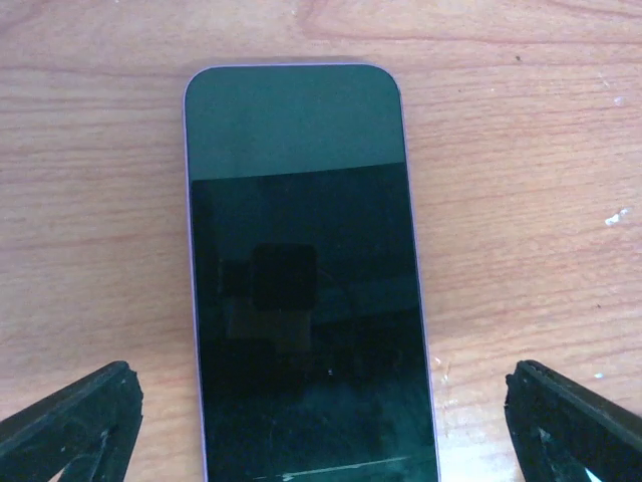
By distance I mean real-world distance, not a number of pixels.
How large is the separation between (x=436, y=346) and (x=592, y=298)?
0.199ft

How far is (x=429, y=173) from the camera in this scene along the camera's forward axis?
0.136 meters

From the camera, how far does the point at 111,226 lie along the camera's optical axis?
12.5 cm

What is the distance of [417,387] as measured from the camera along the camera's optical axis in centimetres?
12.5

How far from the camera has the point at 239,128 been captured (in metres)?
0.125

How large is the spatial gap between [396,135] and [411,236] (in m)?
0.034

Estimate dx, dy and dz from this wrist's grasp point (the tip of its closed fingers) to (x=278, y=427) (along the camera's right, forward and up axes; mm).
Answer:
(-13, 25, -22)

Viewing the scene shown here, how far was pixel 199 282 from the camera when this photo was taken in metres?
0.120

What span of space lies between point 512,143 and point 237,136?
0.097 meters

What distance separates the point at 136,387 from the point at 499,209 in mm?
125

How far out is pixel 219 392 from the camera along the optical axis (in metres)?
0.118

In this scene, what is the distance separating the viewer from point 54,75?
0.126m

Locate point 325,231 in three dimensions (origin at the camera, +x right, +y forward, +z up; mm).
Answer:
(2, 125, 3)

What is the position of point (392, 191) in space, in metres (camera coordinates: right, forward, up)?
(0.025, 0.129, 0.017)

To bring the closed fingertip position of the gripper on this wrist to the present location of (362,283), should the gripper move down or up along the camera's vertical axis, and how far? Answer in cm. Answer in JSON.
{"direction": "up", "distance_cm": 2.2}

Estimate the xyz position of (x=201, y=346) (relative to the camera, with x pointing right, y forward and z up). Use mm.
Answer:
(-35, 119, -32)

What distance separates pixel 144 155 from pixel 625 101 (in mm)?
174

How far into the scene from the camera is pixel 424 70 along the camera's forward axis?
0.139 m

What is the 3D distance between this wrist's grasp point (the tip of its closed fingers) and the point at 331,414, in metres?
0.032

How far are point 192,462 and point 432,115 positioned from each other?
14.0 centimetres

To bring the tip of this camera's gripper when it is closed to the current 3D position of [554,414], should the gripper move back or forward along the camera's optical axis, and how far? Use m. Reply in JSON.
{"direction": "back", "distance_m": 0.020}

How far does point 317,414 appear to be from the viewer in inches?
4.76
